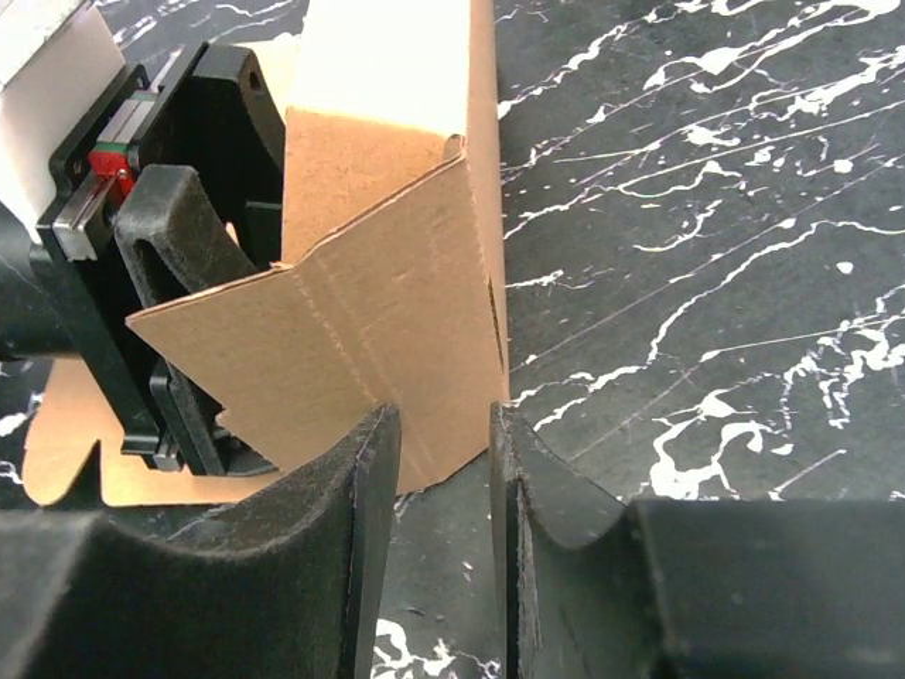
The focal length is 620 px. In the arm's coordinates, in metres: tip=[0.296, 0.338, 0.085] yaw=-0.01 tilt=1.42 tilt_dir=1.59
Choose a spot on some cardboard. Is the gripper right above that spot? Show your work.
Cardboard: at (364, 326)
Going straight down, the gripper lands at: (487, 500)
Gap right in the image ≈ -0.010 m
Gap up in the image ≈ 0.010 m
Image right, in the arm's axes = (cos(yaw), sin(yaw)) = (cos(-0.01), sin(-0.01)) = (1.000, -0.010)
Image up, in the arm's axes = (-sin(yaw), cos(yaw)) = (0.010, 1.000)
Move = gap right * image right + gap up * image up = -0.010 * (1.000, -0.010) + 0.010 * (0.010, 1.000) = (-0.010, 0.010) m
New position = tip + move = (0.296, 0.338) + (-0.010, 0.010) = (0.286, 0.348) m
Length of the move = sqrt((-0.010)^2 + 0.010^2) = 0.014 m
Lined up (within 0.02 m)? 0.014 < 0.02, so yes
